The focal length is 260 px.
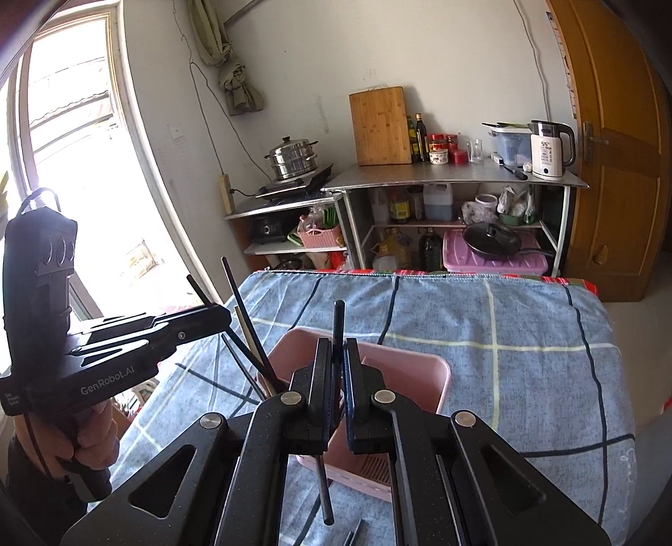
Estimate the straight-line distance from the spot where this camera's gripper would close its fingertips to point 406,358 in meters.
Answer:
0.081

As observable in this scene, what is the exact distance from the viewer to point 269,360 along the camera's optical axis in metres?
0.216

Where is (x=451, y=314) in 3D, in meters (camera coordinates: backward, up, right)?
(-0.374, -0.050, 0.184)

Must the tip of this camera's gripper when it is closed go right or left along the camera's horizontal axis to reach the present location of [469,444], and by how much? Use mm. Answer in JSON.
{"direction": "right", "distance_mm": 35}

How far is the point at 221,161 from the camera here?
4.237 ft

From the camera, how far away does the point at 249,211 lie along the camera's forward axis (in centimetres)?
130.7

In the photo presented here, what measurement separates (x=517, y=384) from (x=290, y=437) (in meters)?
0.314

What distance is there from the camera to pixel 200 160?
116.9cm

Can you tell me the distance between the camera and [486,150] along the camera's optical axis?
1.074m

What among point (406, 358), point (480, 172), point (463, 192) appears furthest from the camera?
point (463, 192)

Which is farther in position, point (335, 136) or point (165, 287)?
point (165, 287)

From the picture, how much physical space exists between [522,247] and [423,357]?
46.81 inches

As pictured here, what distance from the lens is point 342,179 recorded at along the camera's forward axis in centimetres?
117.7

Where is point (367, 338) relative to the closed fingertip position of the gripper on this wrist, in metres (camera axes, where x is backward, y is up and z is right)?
(-0.248, -0.047, 0.049)

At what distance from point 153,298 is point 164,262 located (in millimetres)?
1000

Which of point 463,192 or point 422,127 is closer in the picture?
point 422,127

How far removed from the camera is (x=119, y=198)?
2.504 metres

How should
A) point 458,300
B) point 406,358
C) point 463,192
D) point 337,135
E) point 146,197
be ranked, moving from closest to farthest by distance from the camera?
point 406,358 < point 458,300 < point 146,197 < point 463,192 < point 337,135

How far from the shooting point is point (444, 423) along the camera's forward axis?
0.215ft

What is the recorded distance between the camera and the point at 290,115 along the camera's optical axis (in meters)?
1.359

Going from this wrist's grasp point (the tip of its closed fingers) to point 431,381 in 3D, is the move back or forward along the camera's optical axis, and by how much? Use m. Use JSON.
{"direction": "forward", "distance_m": 0.050}

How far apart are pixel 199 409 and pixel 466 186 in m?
1.498

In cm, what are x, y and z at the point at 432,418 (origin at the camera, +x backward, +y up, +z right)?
(-6.8, -4.2, 3.1)

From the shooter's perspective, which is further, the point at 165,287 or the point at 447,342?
the point at 165,287

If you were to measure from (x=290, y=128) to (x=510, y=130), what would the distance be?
1.261 metres

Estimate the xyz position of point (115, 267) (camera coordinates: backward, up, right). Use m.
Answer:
(-2.719, 0.215, -3.139)

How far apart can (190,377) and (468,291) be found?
1.680 feet
